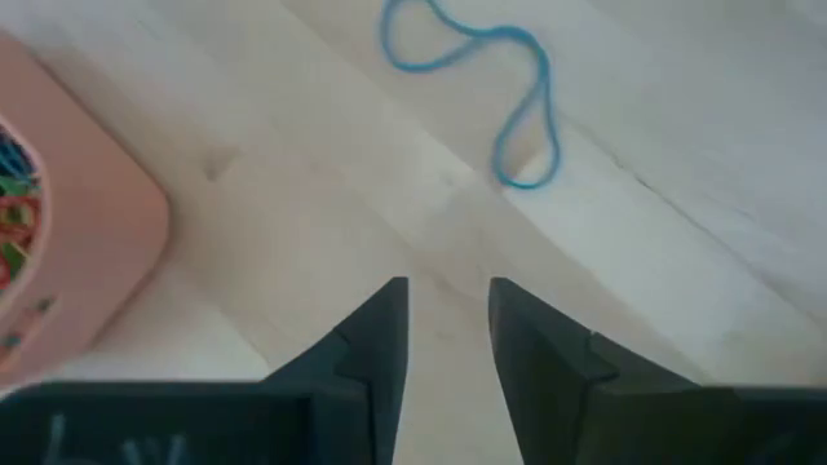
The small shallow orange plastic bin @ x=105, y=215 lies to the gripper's left.
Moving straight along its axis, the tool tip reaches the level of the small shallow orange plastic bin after 65 millimetres.
